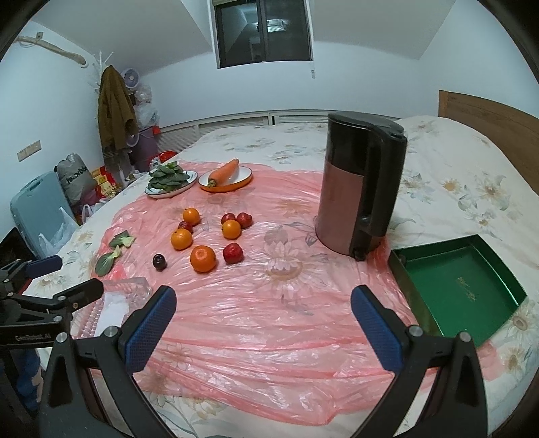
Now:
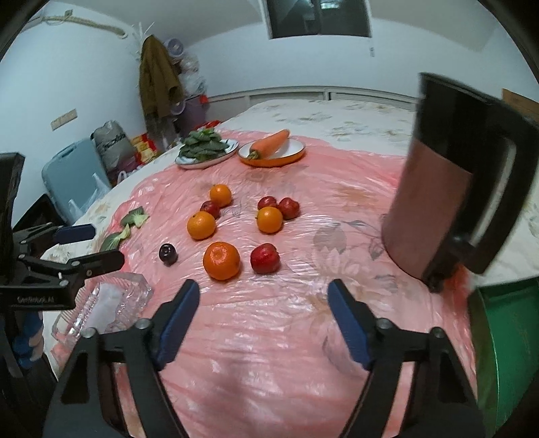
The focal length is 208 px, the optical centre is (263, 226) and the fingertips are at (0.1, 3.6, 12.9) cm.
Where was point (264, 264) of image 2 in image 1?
[233, 256]
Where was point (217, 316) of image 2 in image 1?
[207, 292]
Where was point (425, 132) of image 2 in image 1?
[332, 156]
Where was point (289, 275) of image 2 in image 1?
[251, 261]
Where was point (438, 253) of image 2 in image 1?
[353, 234]
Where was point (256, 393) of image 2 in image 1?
[243, 328]
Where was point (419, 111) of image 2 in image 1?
[328, 142]
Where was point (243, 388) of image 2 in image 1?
[233, 328]
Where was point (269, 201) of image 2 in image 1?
[229, 216]
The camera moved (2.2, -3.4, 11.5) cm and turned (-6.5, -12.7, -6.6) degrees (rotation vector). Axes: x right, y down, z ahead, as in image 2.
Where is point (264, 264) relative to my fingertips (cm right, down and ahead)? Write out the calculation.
Same point in image 1: (233, 256)
Lens distortion: small
Without the rotation = (233, 256) rotated by (6.5, 12.7, 6.6) degrees = (278, 231)
Shift in y = 231 - 264 = -33 px
Pixels from centre = 231 - 226 = 5 px
Depth = (focal length * move down - pixels from centre * move ahead) / shift = (208 * (-3.4) - 5 * 11.5) / (-33) = (-707.2 - 57.5) / (-33) = -764.7 / (-33) = 23.2 cm
Right of the camera = (x - centre x) * depth / focal length = (264 - 263) * 23.2 / 208 = 0.1 cm
Down from the camera = (y - centre y) * depth / focal length = (264 - 226) * 23.2 / 208 = 4.2 cm
From the fingertips = (right, down, depth) - fingertips = (0.1, 4.2, 23.2) - (0.1, 3.6, 12.9) = (0.0, 0.6, 10.3) cm
Between the fingers? no
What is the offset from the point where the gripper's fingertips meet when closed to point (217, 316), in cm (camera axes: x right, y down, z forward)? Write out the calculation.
Same point in image 1: (207, 292)
Lens distortion: small
Without the rotation = (207, 292) rotated by (6.5, 12.7, 6.6) degrees = (250, 261)
Shift in y = 261 - 316 = -55 px
Pixels from centre = 261 - 226 = 35 px
Depth = (focal length * move down - pixels from centre * move ahead) / shift = (208 * (-3.4) - 35 * 11.5) / (-55) = (-707.2 - 402.5) / (-55) = -1109.7 / (-55) = 20.2 cm
Right of the camera ≈ -4.9 cm
Down from the camera ≈ 9.5 cm
From the fingertips = (right, down, depth) - fingertips = (-4.9, 9.5, 20.2) - (0.1, 3.6, 12.9) = (-5.0, 5.9, 7.3) cm
Between the fingers? no
